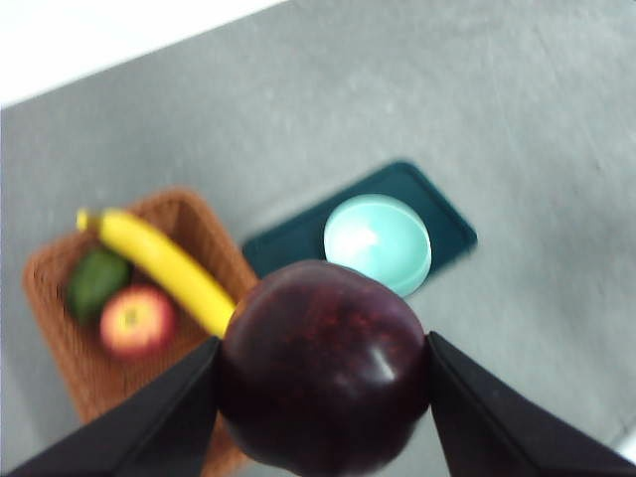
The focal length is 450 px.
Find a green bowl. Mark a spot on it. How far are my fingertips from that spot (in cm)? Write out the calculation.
Where the fingertips would meet: at (329, 347), depth ≈ 12.3 cm
Green bowl: at (378, 242), depth ≈ 55.3 cm
Forward = object depth − fingertip depth = 55.3 − 12.3 = 43.0 cm
Right of the fingertips ≈ 6.4 cm
Down from the fingertips ≈ -2.5 cm
Straight-line distance = √(forward² + right² + down²) = √(43.0² + 6.4² + (-2.5)²) = 43.5 cm
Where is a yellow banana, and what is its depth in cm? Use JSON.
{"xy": [159, 263], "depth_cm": 46.9}
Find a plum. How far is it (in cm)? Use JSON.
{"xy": [324, 370], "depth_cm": 10.7}
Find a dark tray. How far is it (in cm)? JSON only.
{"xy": [449, 231], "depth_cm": 58.1}
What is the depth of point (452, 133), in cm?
65.8
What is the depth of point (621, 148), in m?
0.669
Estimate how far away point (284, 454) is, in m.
0.111
